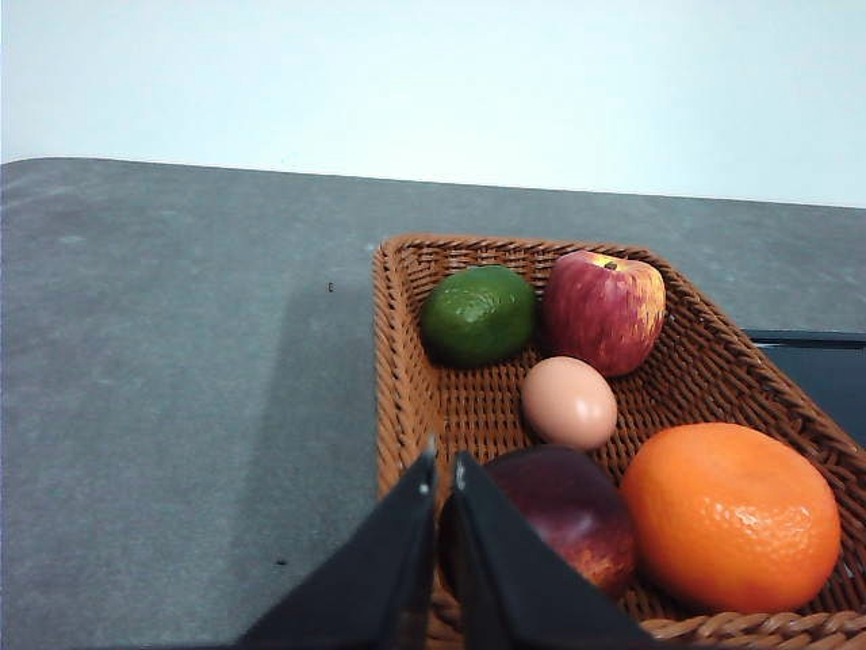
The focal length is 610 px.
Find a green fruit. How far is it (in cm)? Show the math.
Position in the image: (478, 313)
Edge pixels: (420, 317), (536, 317)
Span in the image = 536 - 420 = 116 px
Actual span ≈ 7.1 cm
Distance from the camera = focal length × actual span / span in the image = 610 × 7.1 / 116 = 37.3 cm
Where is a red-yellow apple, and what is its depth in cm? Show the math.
Position in the image: (604, 310)
Edge pixels: (544, 295), (661, 331)
Span in the image = √((661 - 544)² + (331 - 295)²) = 122 px
Actual span ≈ 6.9 cm
Distance from the camera = focal length × actual span / span in the image = 610 × 6.9 / 122 = 34.5 cm
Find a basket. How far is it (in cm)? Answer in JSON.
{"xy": [406, 366], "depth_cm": 28.6}
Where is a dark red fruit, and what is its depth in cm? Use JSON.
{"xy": [568, 508], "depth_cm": 20.3}
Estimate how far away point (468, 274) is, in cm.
35.9
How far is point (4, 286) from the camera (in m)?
0.43
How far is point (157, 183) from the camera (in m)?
0.64
